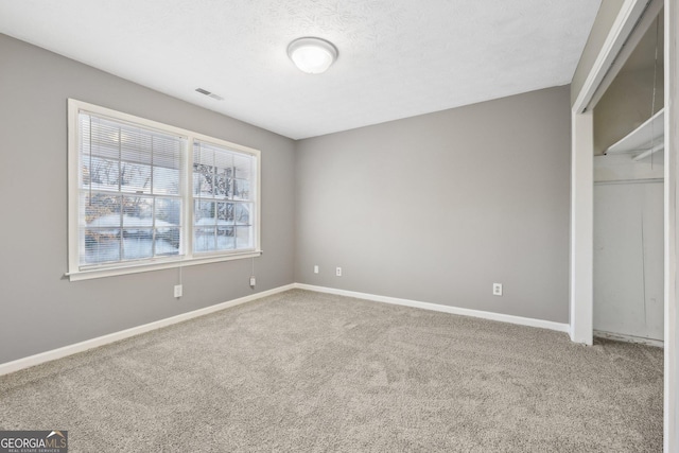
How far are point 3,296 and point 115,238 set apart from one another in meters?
0.84

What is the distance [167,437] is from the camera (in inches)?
61.6

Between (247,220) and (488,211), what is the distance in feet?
10.5

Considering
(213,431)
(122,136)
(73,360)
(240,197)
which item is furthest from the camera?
(240,197)

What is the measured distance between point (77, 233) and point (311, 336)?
2303 mm

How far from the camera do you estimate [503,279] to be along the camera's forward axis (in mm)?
3373

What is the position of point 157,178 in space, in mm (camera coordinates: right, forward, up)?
(-1977, 3184, 519)

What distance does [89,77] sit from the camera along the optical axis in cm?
265

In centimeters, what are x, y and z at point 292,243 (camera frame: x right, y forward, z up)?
(-81, 502, -29)

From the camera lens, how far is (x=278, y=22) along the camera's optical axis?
82.4 inches

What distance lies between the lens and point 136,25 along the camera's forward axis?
83.6 inches

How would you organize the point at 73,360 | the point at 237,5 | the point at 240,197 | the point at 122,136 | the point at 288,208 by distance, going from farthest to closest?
the point at 288,208 > the point at 240,197 > the point at 122,136 > the point at 73,360 > the point at 237,5

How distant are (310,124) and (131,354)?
340 cm

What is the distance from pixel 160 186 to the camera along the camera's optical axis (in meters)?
3.21

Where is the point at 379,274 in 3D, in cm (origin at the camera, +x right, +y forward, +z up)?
(58, 424, -69)

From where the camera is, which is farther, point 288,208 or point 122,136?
point 288,208

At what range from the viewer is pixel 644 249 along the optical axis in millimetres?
2756

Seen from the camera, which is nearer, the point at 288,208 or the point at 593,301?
the point at 593,301

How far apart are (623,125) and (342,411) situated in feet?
12.0

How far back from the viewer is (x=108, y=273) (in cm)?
276

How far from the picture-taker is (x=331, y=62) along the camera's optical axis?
2.47 metres

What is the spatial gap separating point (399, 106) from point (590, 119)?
1.88 metres

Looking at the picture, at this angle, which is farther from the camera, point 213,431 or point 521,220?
point 521,220
